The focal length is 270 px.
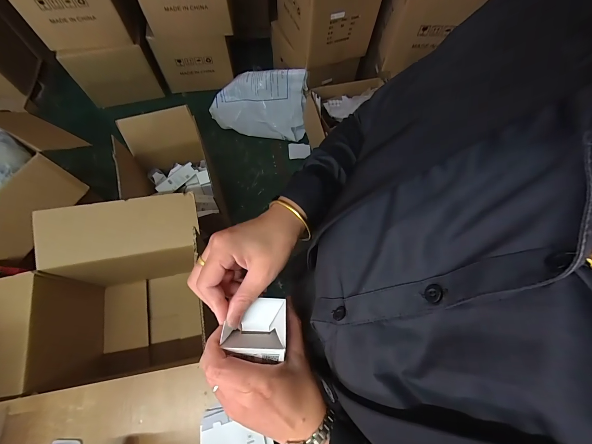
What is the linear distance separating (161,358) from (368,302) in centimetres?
105.6

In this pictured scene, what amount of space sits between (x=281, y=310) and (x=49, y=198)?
4.413 ft

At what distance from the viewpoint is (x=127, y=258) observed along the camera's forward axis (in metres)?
0.80

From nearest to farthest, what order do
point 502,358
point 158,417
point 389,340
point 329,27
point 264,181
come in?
1. point 502,358
2. point 389,340
3. point 158,417
4. point 329,27
5. point 264,181

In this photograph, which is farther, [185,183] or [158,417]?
[185,183]

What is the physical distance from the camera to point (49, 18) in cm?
140.1

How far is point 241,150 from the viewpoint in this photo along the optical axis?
1.93 metres

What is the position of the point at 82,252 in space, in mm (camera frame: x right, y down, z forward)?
(-590, 85, 760)

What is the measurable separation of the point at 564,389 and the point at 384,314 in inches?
3.67

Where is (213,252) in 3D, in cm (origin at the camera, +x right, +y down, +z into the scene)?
(-8.1, 3.0, 27.0)

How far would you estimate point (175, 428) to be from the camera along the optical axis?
590 millimetres

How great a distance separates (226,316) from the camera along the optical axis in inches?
11.07

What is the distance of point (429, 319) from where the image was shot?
177 mm

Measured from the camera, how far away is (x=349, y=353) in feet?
0.67

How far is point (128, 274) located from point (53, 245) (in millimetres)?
259

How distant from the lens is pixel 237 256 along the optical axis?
0.27 meters

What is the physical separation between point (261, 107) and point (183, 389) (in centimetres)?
150.7

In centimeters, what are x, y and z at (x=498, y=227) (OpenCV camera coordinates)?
(11.0, 0.3, 14.9)

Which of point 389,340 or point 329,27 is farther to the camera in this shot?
point 329,27

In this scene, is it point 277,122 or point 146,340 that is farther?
point 277,122

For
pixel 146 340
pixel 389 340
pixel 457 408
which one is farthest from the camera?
pixel 146 340

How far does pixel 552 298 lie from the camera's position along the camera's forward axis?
0.12 metres

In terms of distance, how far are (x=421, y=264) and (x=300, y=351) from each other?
0.17m
